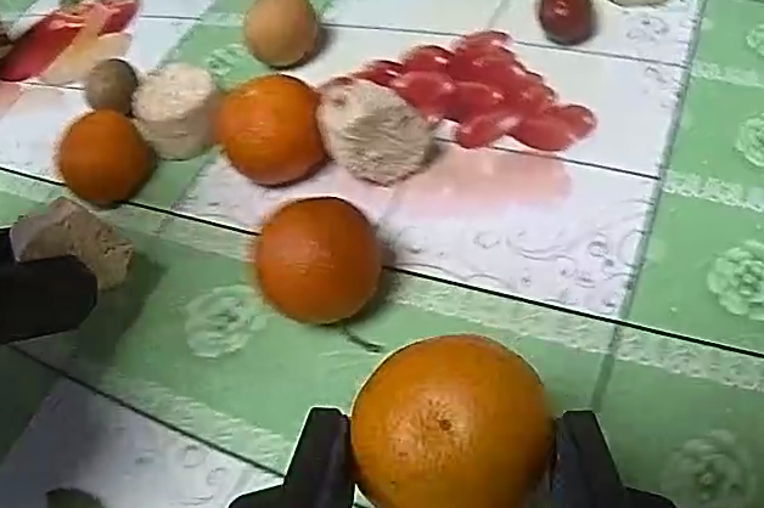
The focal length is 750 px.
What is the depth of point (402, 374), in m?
0.111
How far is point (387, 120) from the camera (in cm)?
19.4
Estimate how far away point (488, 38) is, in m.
0.245
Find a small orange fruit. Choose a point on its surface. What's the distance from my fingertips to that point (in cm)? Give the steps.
Where the fingertips would meet: pixel (453, 444), depth ≈ 12.9 cm
Small orange fruit: pixel (268, 118), depth ≈ 20.0 cm
Ahead = object depth - fingertip depth = 20.0 - 12.9 = 7.1 cm
Right of the fingertips ≈ -5.0 cm
Down from the fingertips ≈ -7.0 cm
Total distance = √(ahead² + right² + down²) = √(7.1² + (-5.0)² + (-7.0)²) = 11.2 cm
